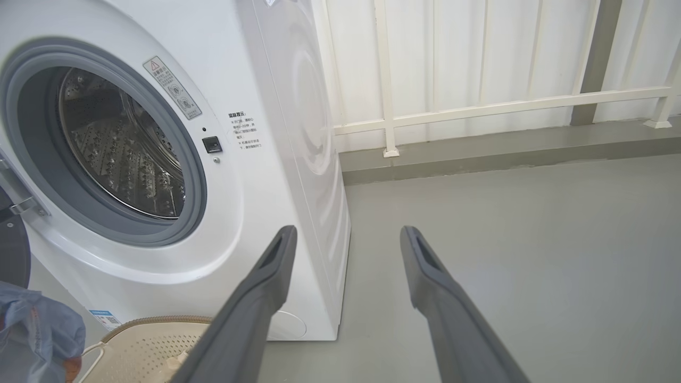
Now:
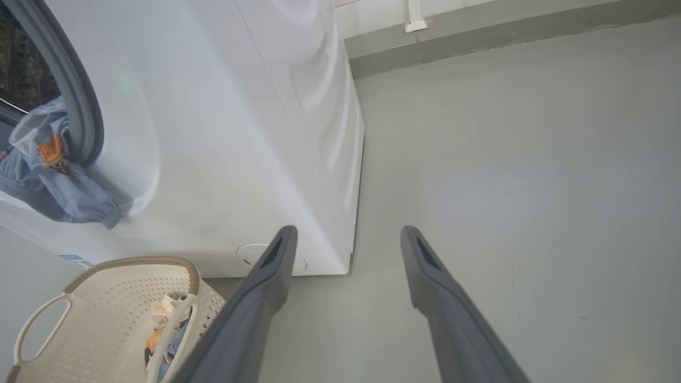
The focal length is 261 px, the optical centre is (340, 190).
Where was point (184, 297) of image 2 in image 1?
hidden
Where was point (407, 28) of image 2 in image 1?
[385, 155]
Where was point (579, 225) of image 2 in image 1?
[498, 309]
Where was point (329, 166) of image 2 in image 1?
[330, 256]
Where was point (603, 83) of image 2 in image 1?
[519, 208]
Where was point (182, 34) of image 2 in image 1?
[281, 193]
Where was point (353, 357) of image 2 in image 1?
out of view
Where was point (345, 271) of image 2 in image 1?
[334, 338]
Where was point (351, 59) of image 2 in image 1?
[343, 171]
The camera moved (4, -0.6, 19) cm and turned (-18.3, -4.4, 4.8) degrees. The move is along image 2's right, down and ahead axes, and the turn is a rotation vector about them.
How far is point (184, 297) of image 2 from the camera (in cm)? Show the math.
In image 1: hidden, so can't triangulate
Estimated depth ≈ 44.9 cm
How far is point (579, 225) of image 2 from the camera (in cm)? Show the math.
In image 1: (498, 309)
Lens distortion: too large to triangulate
Estimated depth ≈ 35.8 cm
